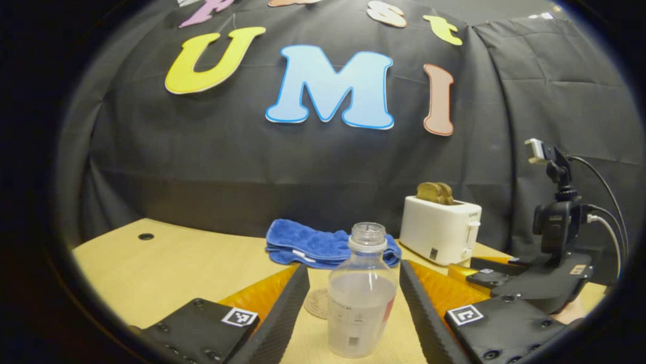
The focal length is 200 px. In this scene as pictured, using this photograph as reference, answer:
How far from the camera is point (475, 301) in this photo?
2.48 inches

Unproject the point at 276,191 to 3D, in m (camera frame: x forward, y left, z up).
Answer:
(0.570, 0.136, -0.031)

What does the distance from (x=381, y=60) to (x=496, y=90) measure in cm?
59.2

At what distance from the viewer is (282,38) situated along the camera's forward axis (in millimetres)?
534

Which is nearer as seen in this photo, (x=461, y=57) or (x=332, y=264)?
(x=332, y=264)

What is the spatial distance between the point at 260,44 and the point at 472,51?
38.32 inches

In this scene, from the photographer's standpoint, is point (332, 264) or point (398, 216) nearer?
point (332, 264)

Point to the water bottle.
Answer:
[361, 300]

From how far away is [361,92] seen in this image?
0.542 metres

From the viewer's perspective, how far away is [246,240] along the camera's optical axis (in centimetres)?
55.5

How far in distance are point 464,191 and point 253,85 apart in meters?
0.847

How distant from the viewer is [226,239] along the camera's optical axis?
54.5 centimetres

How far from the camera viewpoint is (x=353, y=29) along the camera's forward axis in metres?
0.543

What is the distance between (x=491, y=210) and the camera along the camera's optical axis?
0.574m

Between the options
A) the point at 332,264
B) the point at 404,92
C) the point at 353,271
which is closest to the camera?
the point at 353,271

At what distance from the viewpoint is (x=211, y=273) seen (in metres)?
0.347

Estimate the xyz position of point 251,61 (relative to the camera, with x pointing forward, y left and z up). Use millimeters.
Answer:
(540, 268, 465)

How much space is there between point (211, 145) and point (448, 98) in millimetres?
851
